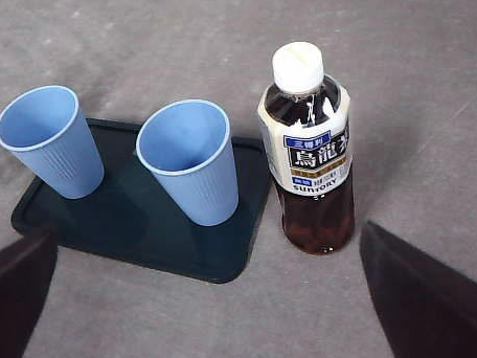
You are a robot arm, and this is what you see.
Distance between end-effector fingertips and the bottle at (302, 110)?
191 mm
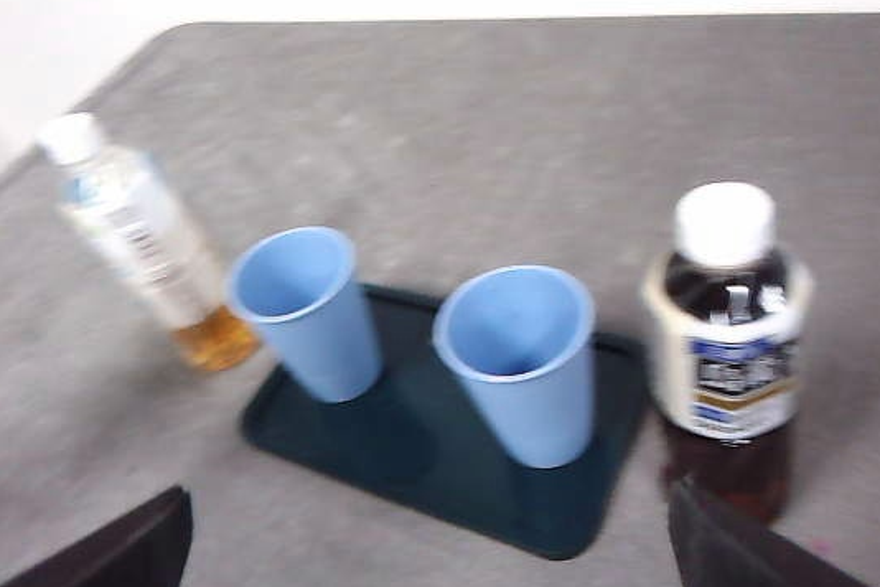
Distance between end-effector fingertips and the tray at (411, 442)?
370 mm
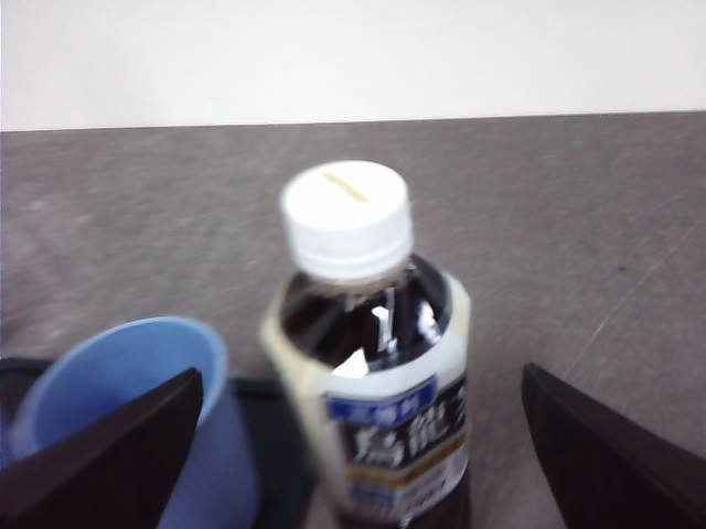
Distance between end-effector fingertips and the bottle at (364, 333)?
12 mm
